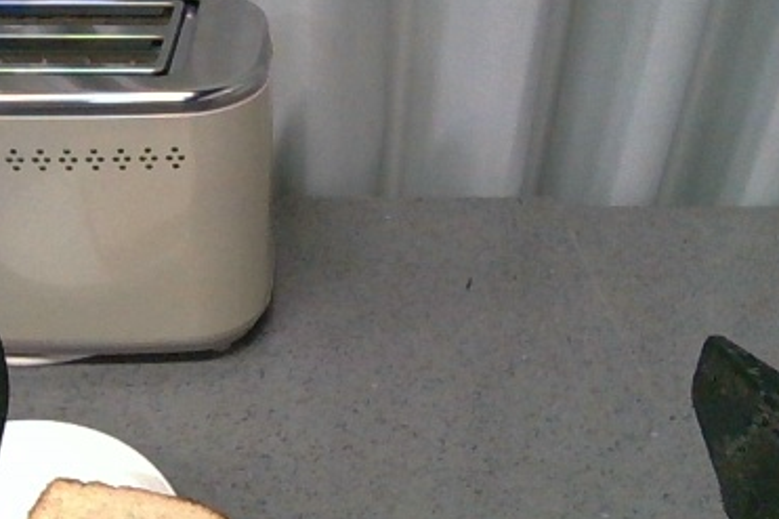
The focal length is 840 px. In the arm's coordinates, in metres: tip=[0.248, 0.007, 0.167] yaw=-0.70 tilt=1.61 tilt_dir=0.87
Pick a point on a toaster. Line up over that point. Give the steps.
Toaster: at (47, 160)
Where the gripper would land: below the image
Error right in the image ≈ -0.122 m
Error up in the image ≈ 0.296 m
Image right, in the arm's axes = (cos(yaw), sin(yaw)) = (cos(-0.70), sin(-0.70)) = (0.765, -0.644)
Image up, in the arm's axes = (-sin(yaw), cos(yaw)) = (0.644, 0.765)
Move = error right × image right + error up × image up = -0.122 × (0.765, -0.644) + 0.296 × (0.644, 0.765) = (0.097, 0.305) m
Goal = tip + move = (0.248, 0.007) + (0.097, 0.305) = (0.345, 0.312) m
Distance to move = √(0.097² + 0.305²) = 0.320 m
Lined up already (within 0.02 m)? 0.320 ≥ 0.02, so no
